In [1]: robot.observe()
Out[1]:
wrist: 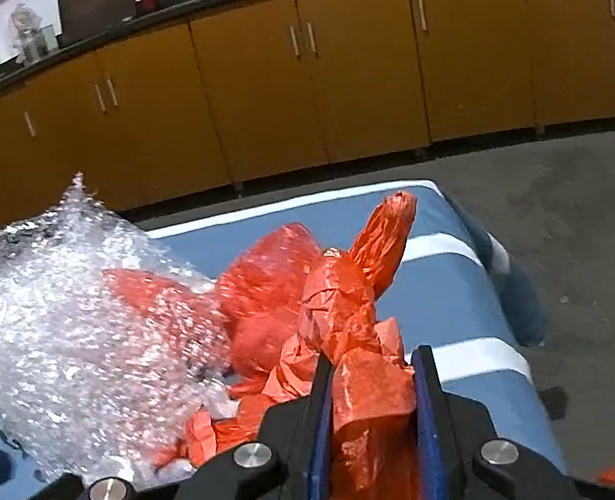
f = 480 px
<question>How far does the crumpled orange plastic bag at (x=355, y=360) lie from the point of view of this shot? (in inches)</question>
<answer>Approx. 4.2 inches</answer>
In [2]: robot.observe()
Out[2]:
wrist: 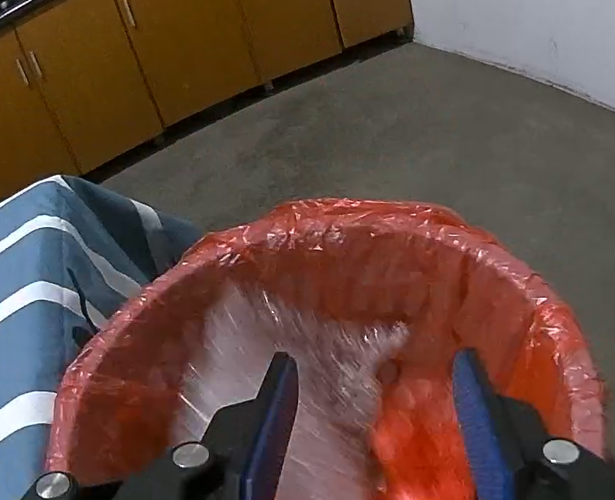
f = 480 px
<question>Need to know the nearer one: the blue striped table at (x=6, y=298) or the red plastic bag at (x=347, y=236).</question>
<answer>The red plastic bag</answer>
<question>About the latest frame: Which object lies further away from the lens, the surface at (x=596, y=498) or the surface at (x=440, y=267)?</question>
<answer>The surface at (x=440, y=267)</answer>
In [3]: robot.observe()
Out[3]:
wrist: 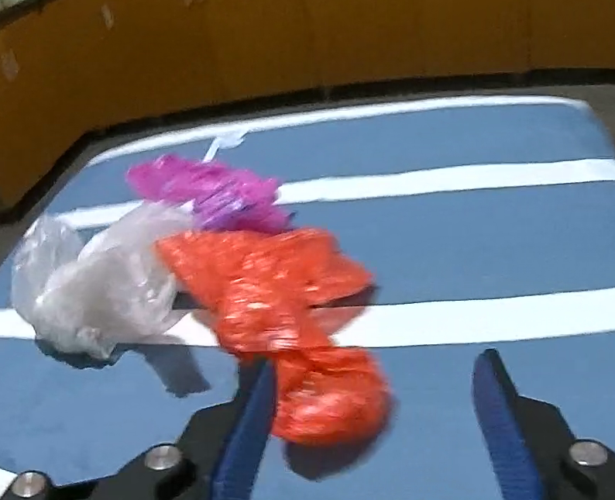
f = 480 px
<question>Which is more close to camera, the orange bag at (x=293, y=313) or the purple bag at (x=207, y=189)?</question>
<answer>The orange bag</answer>
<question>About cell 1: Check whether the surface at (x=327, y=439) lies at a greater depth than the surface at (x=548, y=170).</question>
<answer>No</answer>
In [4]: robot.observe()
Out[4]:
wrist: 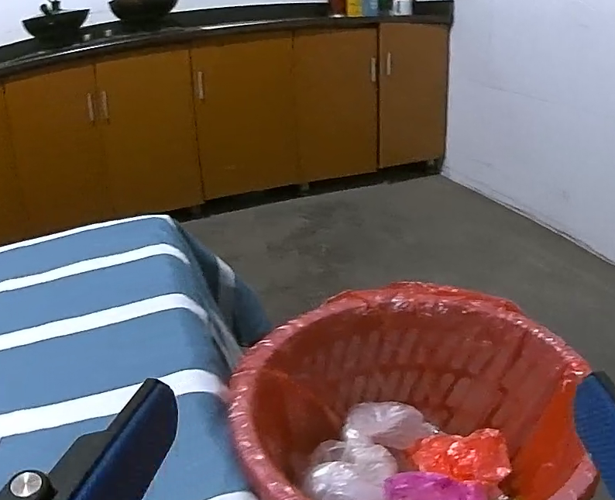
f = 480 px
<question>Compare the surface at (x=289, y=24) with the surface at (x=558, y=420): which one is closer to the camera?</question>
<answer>The surface at (x=558, y=420)</answer>
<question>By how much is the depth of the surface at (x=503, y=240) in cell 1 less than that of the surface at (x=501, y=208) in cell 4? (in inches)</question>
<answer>27.1 inches</answer>
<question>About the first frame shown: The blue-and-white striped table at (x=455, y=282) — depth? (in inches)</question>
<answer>Approx. 13.2 inches</answer>
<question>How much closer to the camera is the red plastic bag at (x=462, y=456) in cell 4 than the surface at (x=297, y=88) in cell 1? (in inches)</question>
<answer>47.1 inches</answer>
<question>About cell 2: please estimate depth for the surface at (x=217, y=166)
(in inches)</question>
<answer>Approx. 60.8 inches</answer>
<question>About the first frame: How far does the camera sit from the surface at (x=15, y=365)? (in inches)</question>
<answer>Approx. 9.9 inches</answer>
